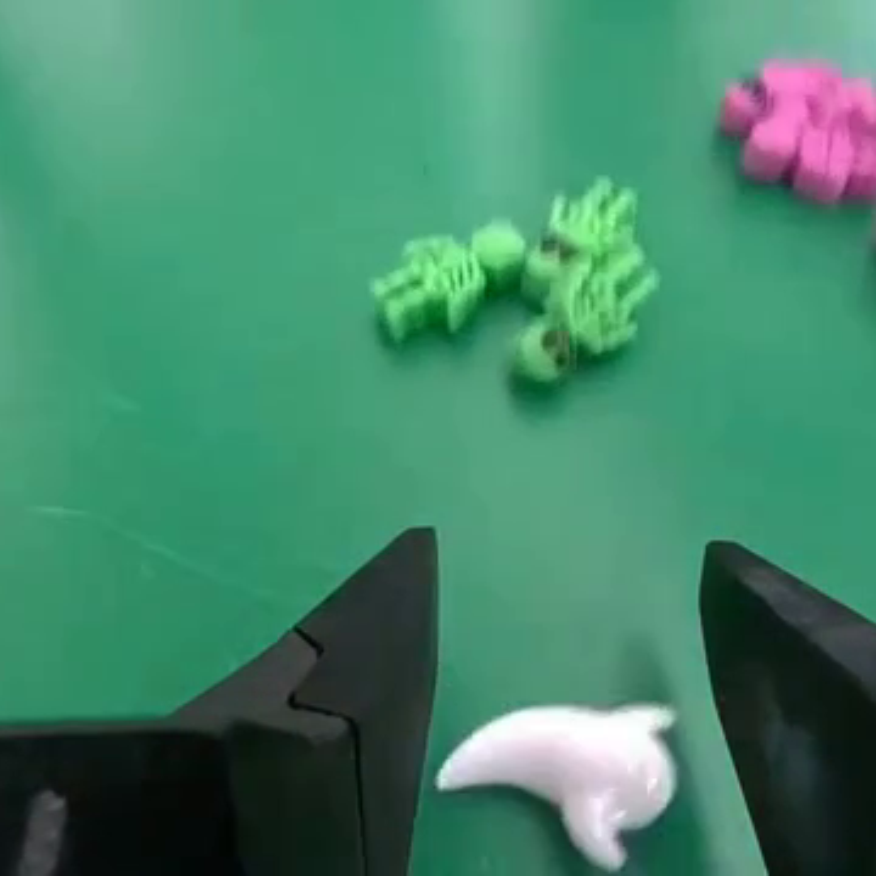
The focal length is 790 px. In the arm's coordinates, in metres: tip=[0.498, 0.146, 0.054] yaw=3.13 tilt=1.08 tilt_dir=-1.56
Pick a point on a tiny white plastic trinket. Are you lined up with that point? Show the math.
Tiny white plastic trinket: pixel (570, 762)
Where the gripper would land if it went straight down: (569, 655)
Gap right in the image ≈ -0.001 m
Gap up in the image ≈ -0.019 m
Image right, in the arm's axes = (cos(yaw), sin(yaw)) = (cos(3.13), sin(3.13)) = (-1.000, 0.012)
Image up, in the arm's axes = (-sin(yaw), cos(yaw)) = (-0.012, -1.000)
Move = gap right × image right + gap up × image up = -0.001 × (-1.000, 0.012) + (-0.019) × (-0.012, -1.000) = (0.001, 0.019) m
Target = tip + move = (0.498, 0.146) + (0.001, 0.019) = (0.499, 0.165) m
Distance to move = √(0.001² + 0.019²) = 0.019 m
Lined up (within 0.02 m)? 0.019 < 0.02, so yes
